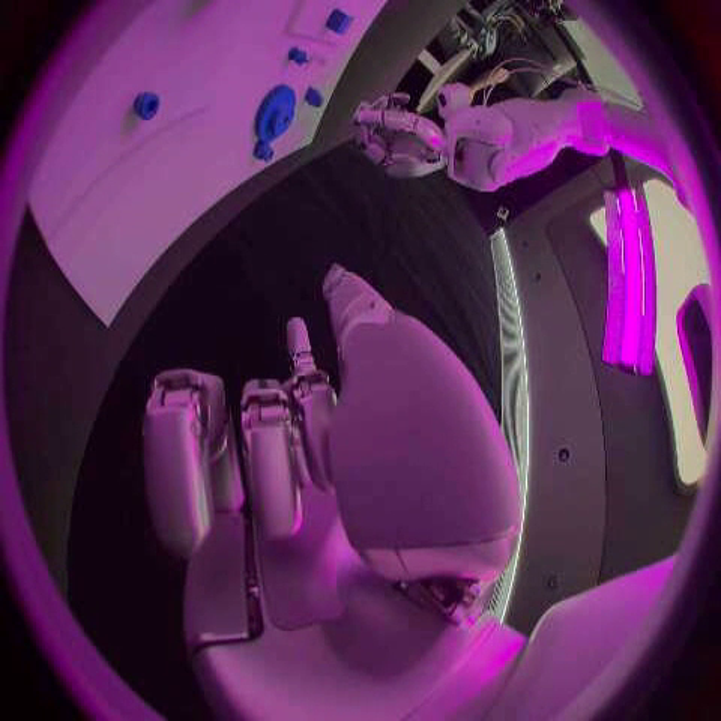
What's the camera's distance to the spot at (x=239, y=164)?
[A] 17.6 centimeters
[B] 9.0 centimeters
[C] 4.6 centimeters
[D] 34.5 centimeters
A
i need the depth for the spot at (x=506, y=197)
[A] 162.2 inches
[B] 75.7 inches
B
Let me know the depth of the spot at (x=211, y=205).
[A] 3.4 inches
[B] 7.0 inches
B
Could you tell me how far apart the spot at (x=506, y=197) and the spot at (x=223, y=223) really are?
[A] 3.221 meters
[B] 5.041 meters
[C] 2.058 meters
A
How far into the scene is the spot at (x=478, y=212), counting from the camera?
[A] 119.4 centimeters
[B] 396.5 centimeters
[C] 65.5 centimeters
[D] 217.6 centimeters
D
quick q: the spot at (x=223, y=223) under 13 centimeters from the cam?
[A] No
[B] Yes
A
